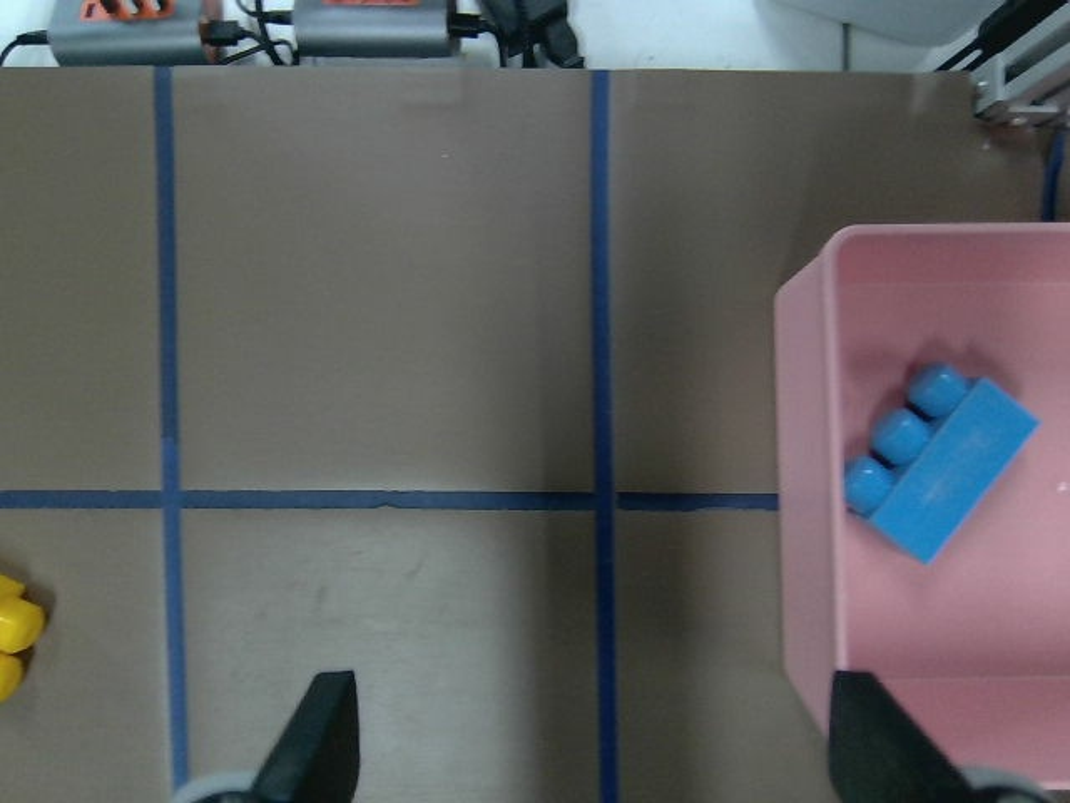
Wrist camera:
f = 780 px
- Estimate the camera's range to the blue block near (912, 497). (in cm) Just the number.
= 41.3
- If you measured the blue block near (912, 497) with a tape, what would you get along its longest side in cm? Just the number.
= 9.6
- Quick check: width of the blue block near (912, 497) in cm? Just the number.
= 6.3
